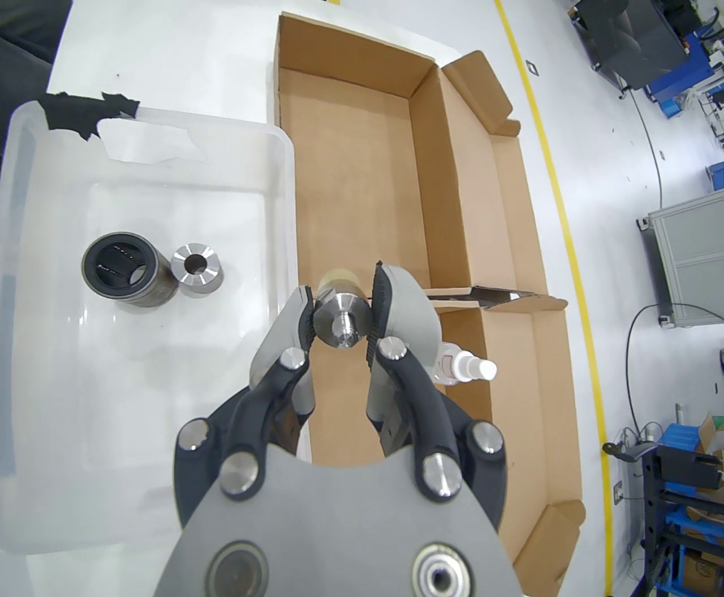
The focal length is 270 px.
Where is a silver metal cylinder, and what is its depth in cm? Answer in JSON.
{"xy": [339, 323], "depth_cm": 10.9}
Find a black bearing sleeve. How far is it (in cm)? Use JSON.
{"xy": [126, 273], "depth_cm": 24.7}
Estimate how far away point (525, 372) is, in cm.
38.8
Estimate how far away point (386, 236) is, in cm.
35.9
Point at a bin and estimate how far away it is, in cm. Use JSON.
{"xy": [147, 141], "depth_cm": 21.8}
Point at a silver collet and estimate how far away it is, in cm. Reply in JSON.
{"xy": [195, 269], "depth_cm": 24.5}
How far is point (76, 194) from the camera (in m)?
0.25
